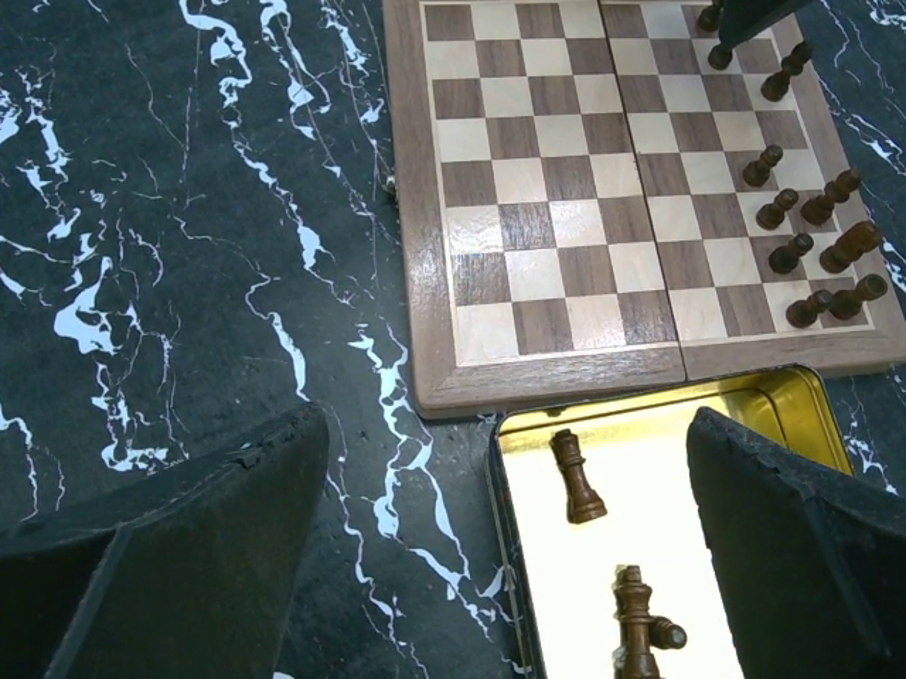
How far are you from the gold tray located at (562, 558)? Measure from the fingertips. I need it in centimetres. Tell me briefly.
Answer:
roughly 18.6 cm
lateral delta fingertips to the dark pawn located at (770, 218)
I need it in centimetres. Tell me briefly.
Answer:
Around 15.4 cm right.
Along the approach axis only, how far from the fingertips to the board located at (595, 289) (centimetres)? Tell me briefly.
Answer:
15.9 cm or so.
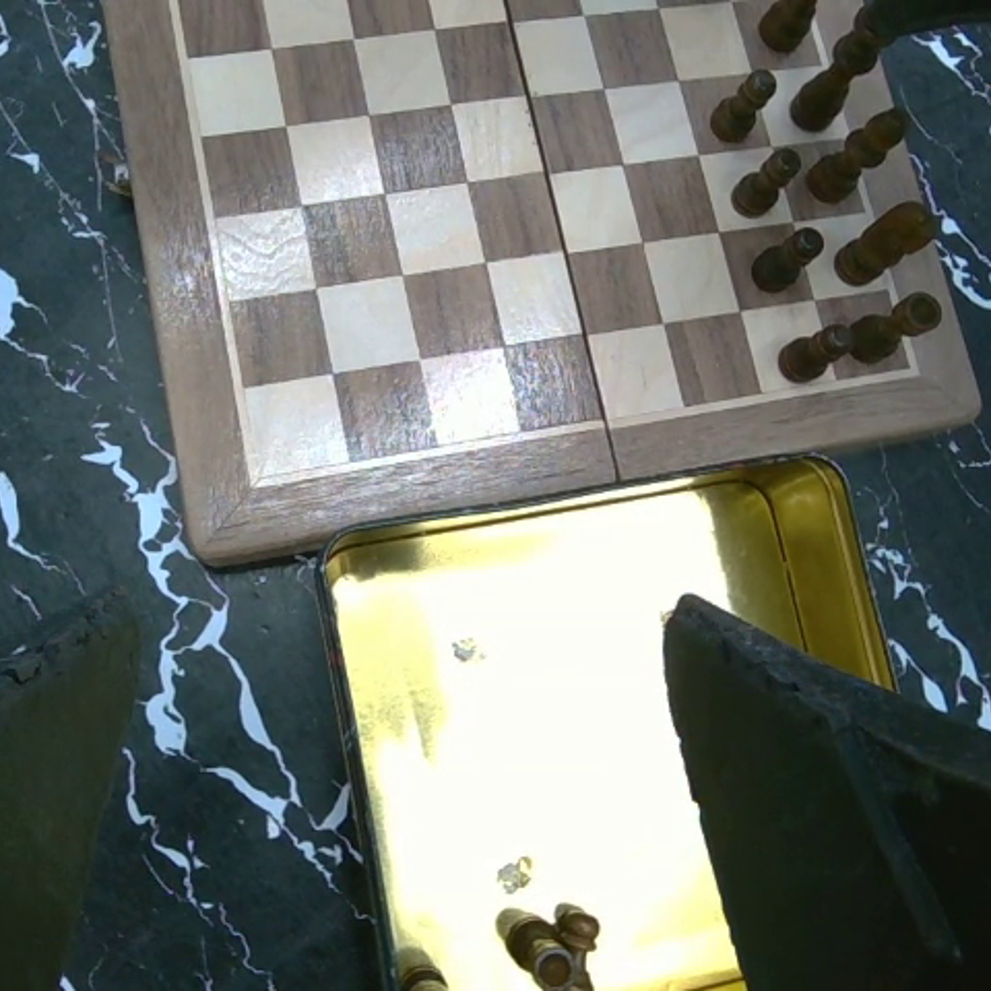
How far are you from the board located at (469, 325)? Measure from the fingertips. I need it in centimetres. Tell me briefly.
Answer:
roughly 17.6 cm
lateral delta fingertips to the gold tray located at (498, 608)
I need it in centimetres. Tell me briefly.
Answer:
Around 3.2 cm right.
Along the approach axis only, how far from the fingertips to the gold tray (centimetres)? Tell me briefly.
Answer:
9.0 cm or so.
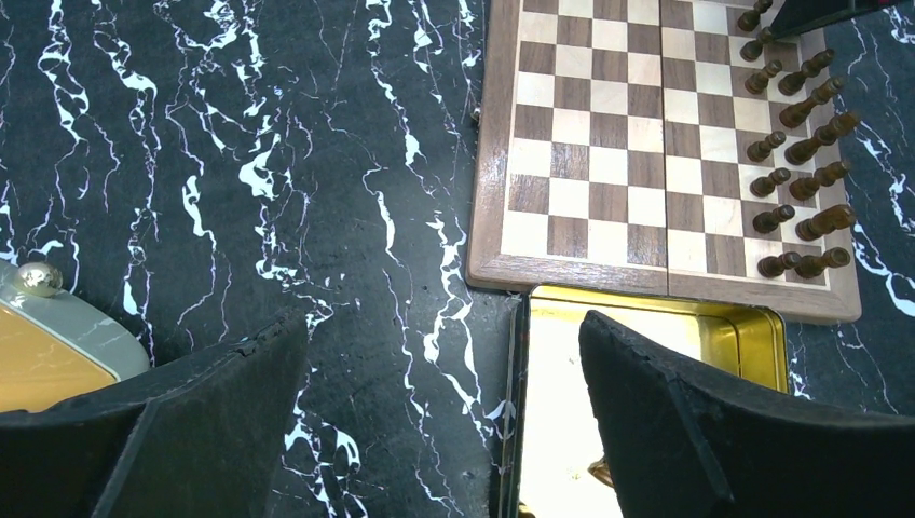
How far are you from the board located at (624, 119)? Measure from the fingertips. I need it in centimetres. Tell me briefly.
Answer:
roughly 29.1 cm
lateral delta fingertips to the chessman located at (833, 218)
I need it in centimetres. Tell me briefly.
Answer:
Around 26.7 cm right.
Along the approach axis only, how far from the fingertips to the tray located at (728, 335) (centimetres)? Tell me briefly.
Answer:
9.5 cm or so.
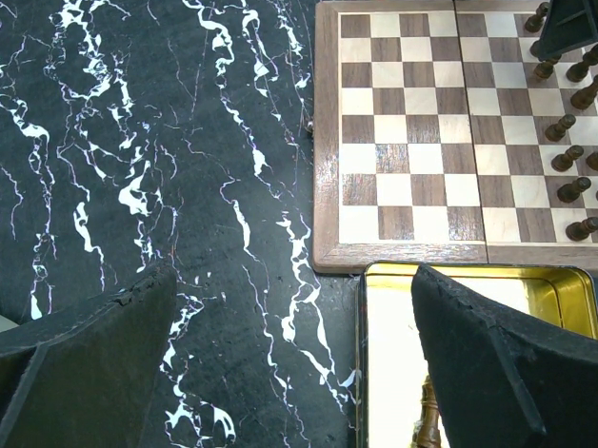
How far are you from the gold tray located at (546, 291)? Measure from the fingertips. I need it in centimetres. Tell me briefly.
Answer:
roughly 28.6 cm
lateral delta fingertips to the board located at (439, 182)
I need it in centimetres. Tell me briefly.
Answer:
Around 12.5 cm right.
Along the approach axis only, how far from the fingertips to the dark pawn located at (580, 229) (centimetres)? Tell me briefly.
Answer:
12.5 cm or so.
